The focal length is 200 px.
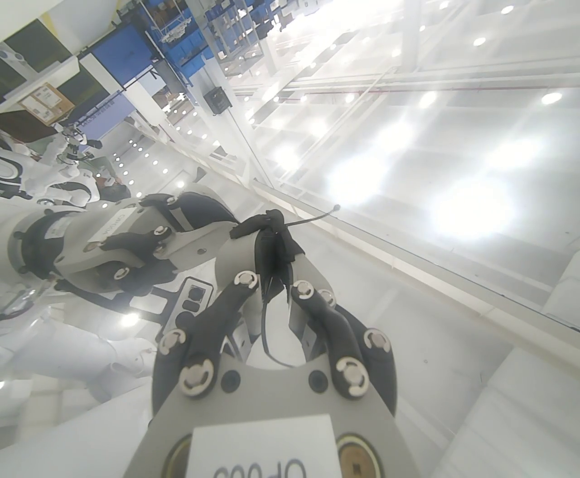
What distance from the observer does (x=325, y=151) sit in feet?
15.538

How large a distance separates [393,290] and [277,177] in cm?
397.6

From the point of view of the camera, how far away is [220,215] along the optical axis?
0.458ft

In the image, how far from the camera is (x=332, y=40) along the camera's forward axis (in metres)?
4.792

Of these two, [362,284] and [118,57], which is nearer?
[362,284]

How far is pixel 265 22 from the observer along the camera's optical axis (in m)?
4.030

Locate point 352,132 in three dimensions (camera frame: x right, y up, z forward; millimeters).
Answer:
(1604, 2290, 4400)

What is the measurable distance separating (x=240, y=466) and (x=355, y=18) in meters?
6.487

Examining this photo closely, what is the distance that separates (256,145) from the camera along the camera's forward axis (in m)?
5.303

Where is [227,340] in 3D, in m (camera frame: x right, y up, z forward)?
(-0.018, -0.037, 0.072)

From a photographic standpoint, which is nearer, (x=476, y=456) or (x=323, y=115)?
(x=476, y=456)

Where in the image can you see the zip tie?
[312,219]

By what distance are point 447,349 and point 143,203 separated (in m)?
3.826

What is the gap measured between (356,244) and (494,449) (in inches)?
113.07

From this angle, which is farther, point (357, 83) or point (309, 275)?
point (357, 83)

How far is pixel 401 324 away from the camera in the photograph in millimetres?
3117

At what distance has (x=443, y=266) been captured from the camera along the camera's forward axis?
2915mm

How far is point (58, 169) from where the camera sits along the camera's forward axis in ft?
4.868
